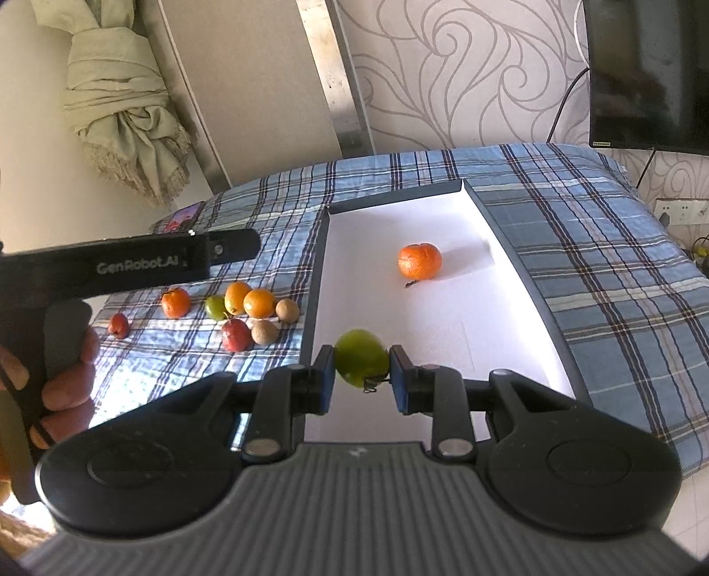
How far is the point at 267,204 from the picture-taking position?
20.95 inches

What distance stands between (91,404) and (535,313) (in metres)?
0.30

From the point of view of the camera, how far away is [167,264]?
12.0cm

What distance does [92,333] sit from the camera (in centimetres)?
13.6

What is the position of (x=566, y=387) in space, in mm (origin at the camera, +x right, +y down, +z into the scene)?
(129, 72, 166)

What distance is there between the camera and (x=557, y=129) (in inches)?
22.01

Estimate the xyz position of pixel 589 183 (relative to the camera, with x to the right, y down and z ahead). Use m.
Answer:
(0.322, -0.124, 0.368)

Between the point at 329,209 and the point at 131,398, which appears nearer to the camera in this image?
the point at 131,398

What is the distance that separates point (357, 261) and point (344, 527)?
324 mm

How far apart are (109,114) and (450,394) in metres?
0.74

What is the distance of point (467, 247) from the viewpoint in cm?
33.1

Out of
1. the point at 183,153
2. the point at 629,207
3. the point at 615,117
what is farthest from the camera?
the point at 183,153

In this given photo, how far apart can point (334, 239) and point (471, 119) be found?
434mm

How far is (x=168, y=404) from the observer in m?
0.07

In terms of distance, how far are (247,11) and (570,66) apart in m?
0.64

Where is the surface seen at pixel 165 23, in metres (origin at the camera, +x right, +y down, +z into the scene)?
(-0.407, -0.524, 0.450)

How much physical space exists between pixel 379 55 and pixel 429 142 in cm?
21.1

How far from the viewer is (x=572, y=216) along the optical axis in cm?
33.1

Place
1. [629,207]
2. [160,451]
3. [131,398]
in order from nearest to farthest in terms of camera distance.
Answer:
[160,451], [131,398], [629,207]

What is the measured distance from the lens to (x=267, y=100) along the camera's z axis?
1.891 ft

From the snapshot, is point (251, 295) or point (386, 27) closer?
point (251, 295)

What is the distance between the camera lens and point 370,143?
0.64 m

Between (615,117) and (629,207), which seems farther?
(615,117)
